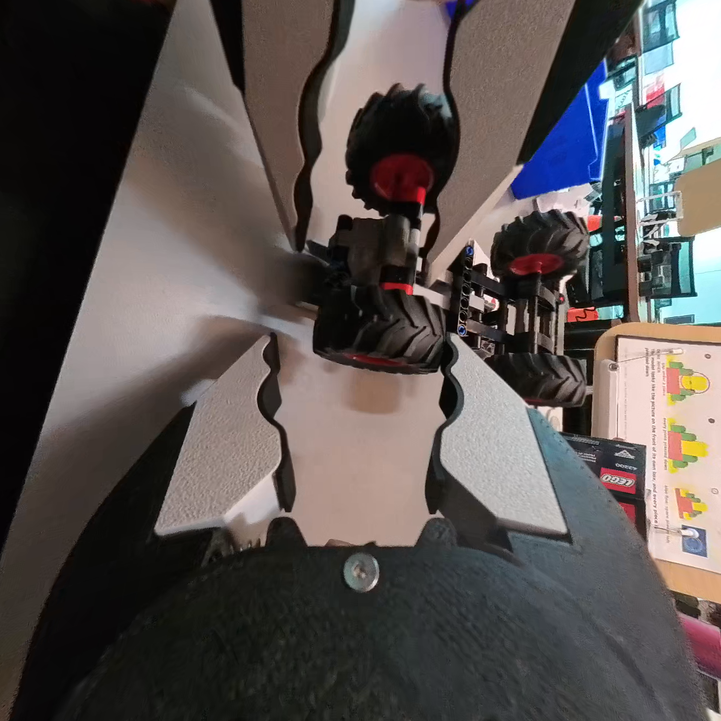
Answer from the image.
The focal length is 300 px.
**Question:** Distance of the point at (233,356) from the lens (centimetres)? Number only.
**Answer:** 15.8

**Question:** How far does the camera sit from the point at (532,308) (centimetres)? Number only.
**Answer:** 18.6

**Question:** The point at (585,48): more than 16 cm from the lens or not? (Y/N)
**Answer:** N.

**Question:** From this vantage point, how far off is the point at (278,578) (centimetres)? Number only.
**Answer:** 4.9

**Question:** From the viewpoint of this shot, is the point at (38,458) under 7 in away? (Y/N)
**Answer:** Y.

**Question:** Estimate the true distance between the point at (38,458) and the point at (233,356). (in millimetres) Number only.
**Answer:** 79

